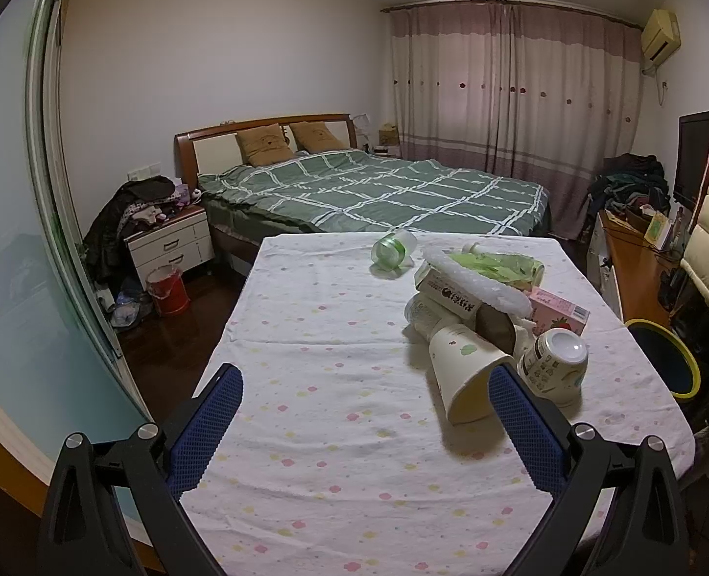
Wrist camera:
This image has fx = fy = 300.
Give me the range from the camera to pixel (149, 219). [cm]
I'd estimate 146.2 centimetres.
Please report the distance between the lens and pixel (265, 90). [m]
It's roughly 2.136 metres from the lens.
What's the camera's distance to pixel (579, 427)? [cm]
It's 6.1 centimetres away.
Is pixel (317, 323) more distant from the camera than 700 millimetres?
no
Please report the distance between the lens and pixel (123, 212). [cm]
Estimated at 138.4 centimetres.
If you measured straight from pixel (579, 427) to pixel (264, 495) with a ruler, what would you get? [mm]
That's roughly 235 millimetres.
